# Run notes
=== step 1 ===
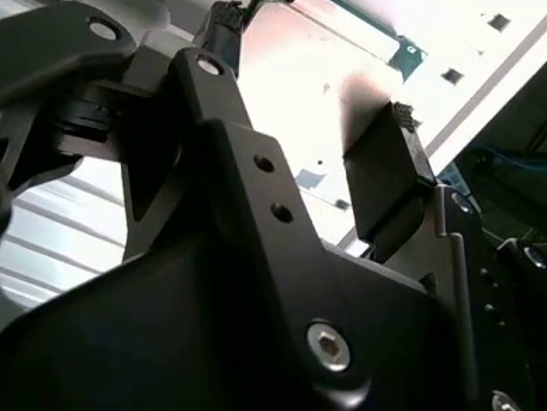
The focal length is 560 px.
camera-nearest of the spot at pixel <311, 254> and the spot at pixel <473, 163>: The spot at pixel <311, 254>
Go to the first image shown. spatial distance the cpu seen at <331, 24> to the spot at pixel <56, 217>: 332 millimetres
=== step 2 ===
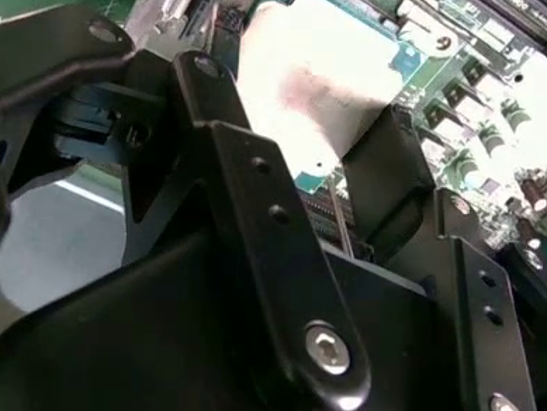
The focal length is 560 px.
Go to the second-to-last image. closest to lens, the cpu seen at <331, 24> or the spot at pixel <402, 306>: The spot at pixel <402, 306>
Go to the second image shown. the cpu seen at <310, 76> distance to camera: 150 millimetres
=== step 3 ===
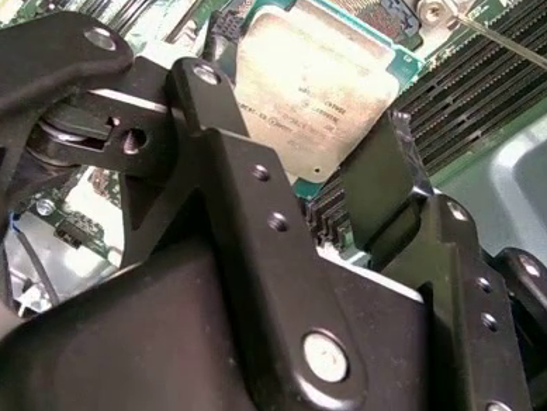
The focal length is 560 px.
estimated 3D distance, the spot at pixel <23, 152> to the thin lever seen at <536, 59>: 134 millimetres
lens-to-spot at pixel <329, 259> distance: 93 millimetres
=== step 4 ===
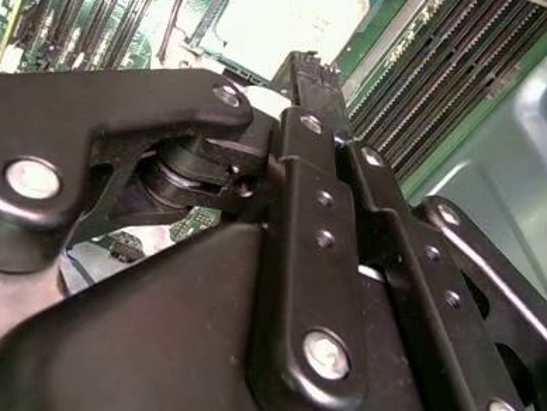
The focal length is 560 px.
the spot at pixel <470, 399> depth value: 74 millimetres
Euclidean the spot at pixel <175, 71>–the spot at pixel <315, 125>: 38 millimetres
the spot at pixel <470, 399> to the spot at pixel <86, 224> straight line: 69 millimetres
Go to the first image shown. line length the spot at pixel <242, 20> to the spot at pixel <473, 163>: 1327 millimetres
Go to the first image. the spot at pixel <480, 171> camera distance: 1380 millimetres
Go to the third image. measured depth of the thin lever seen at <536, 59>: 154 millimetres
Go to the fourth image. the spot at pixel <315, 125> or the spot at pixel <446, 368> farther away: The spot at pixel <315, 125>
